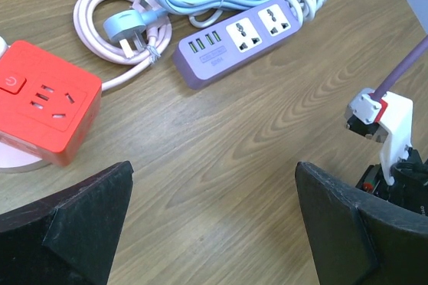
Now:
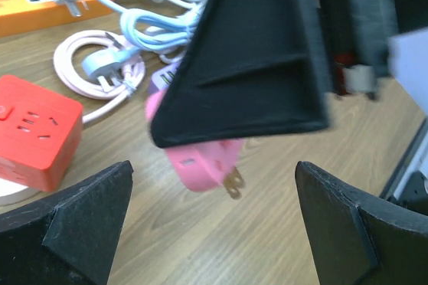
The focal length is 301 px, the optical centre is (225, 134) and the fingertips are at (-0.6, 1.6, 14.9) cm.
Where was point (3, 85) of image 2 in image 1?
[15, 52]
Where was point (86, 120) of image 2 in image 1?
[105, 88]
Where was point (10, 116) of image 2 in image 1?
[22, 90]
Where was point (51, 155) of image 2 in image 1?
[66, 138]
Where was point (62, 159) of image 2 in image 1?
[77, 137]
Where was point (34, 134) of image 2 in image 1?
[48, 111]
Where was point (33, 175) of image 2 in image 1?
[47, 154]
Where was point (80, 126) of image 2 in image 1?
[99, 97]
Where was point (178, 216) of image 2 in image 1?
[194, 196]
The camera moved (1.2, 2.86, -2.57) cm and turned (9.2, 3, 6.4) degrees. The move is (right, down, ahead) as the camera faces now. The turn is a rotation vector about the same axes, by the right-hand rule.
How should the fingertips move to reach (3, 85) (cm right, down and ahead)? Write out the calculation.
In image 1: (15, 52)
Lens distortion: small
Without the rotation = (15, 52) rotated by (-9.2, -3, -6.4) degrees = (-9, 125)
Shift in y = 125 - 85 = 40 px
Pixels from centre = 125 - 134 = -9 px
Depth = (focal length · move down - pixels from centre · move ahead) / shift = (301 · 2.86 - (-9) · (-2.57)) / 40 = (860.86 - 23.13) / 40 = 837.73 / 40 = 20.9 cm
Right of the camera ≈ -15.7 cm
Down from the camera ≈ -3.5 cm
Offset = (right, down, depth) - fingertips = (-15.7, -3.5, 20.9) - (-0.6, 1.6, 14.9) = (-15.1, -5.1, 6.0) cm
If I closed now, would that point be between the fingertips? no
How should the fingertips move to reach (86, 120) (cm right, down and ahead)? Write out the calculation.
In image 1: (105, 88)
Lens distortion: small
Without the rotation = (105, 88) rotated by (-9.2, -3, -6.4) degrees = (86, 151)
Shift in y = 151 - 120 = 31 px
Pixels from centre = 151 - 134 = 17 px
Depth = (focal length · move down - pixels from centre · move ahead) / shift = (301 · 2.86 - 17 · (-2.57)) / 31 = (860.86 - (-43.69)) / 31 = 904.55 / 31 = 29.2 cm
Right of the camera ≈ -13.7 cm
Down from the camera ≈ -1.4 cm
Offset = (right, down, depth) - fingertips = (-13.7, -1.4, 29.2) - (-0.6, 1.6, 14.9) = (-13.1, -3.0, 14.3) cm
If I closed now, would that point be between the fingertips? no
